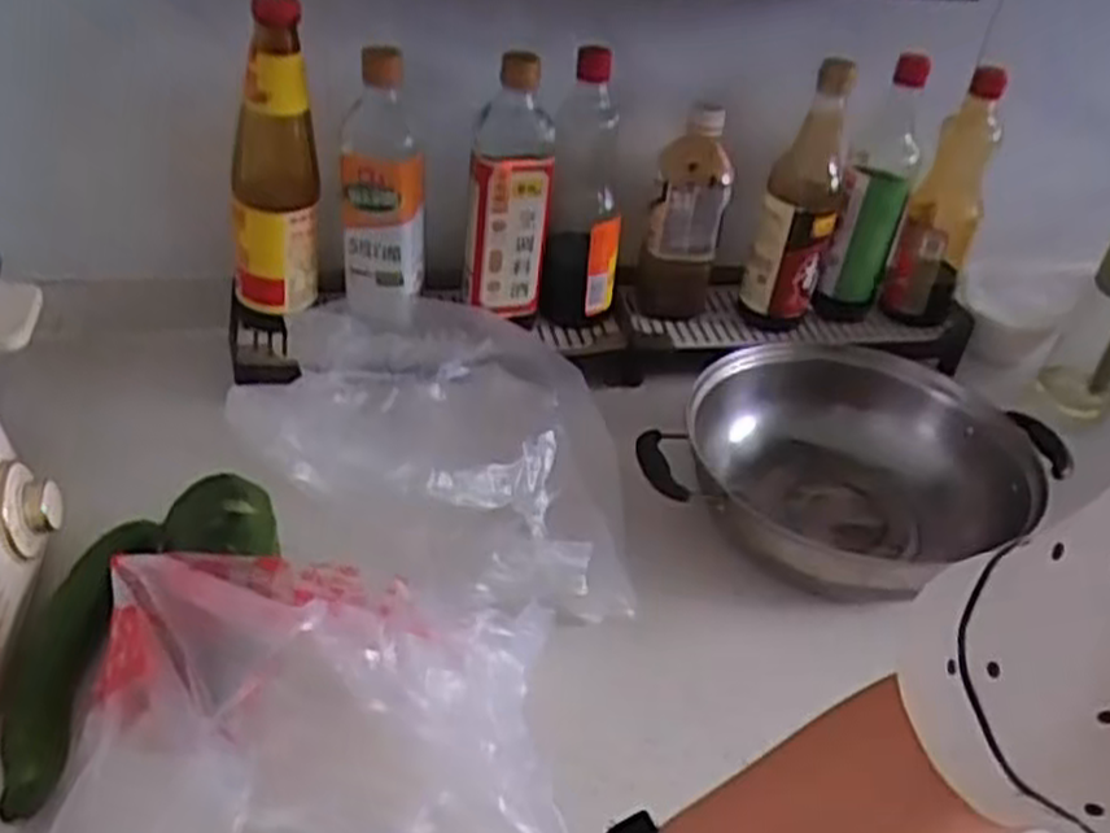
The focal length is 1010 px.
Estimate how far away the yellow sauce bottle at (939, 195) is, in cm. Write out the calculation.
Edges: (1000, 65), (906, 324)
True size ≈ 24.1 cm
Size in pixels = sqrt((1000 - 906)^2 + (324 - 65)^2) = 276 px
Distance from the camera = focal length * true size / size in pixels = 1010 * 24.1 / 276 = 88.2 cm
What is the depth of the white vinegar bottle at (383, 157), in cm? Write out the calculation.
Edges: (383, 45), (381, 295)
True size ≈ 19.6 cm
Size in pixels = sqrt((383 - 381)^2 + (295 - 45)^2) = 250 px
Distance from the camera = focal length * true size / size in pixels = 1010 * 19.6 / 250 = 79.2 cm
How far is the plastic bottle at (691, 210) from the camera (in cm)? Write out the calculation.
Edges: (710, 102), (666, 319)
True size ≈ 19.2 cm
Size in pixels = sqrt((710 - 666)^2 + (319 - 102)^2) = 221 px
Distance from the camera = focal length * true size / size in pixels = 1010 * 19.2 / 221 = 87.7 cm
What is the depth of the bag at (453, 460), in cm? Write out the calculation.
Edges: (224, 409), (619, 480)
True size ≈ 29.3 cm
Size in pixels = sqrt((619 - 224)^2 + (480 - 409)^2) = 401 px
Distance from the camera = focal length * true size / size in pixels = 1010 * 29.3 / 401 = 73.8 cm
